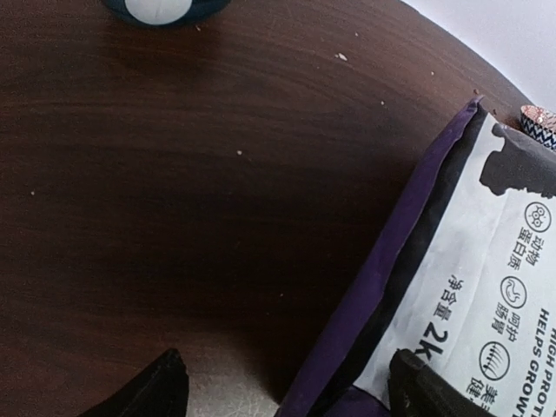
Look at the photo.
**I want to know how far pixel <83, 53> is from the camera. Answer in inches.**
Along the camera's viewing axis, pixel <83, 53> is 5.8 inches out.

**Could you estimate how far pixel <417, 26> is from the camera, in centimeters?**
Looking through the camera, pixel <417, 26> is about 31.2 centimeters away.

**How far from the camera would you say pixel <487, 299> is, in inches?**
The range from the camera to pixel <487, 299> is 3.9 inches.

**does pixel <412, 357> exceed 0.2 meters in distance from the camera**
No.

